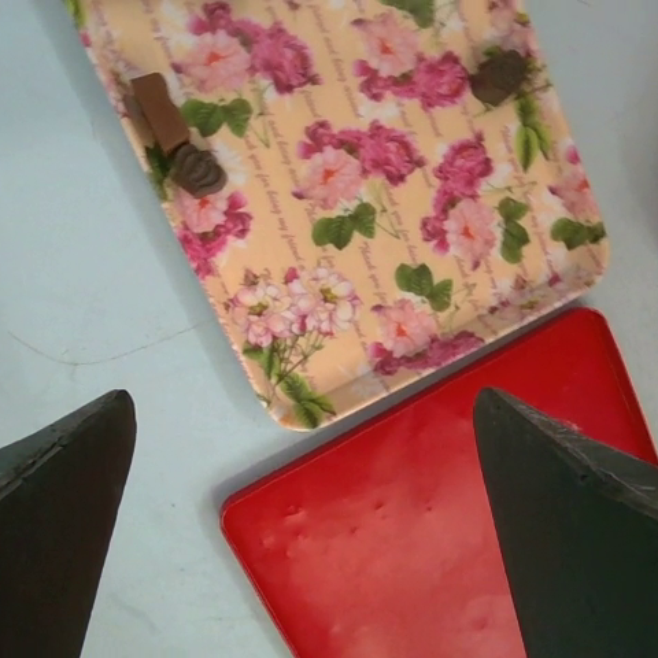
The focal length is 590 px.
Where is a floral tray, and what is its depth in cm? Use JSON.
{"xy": [399, 232], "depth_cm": 32.1}
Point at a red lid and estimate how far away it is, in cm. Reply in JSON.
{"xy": [358, 531], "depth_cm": 33.6}
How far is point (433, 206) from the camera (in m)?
0.322
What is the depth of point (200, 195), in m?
0.295
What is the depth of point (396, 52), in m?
0.310
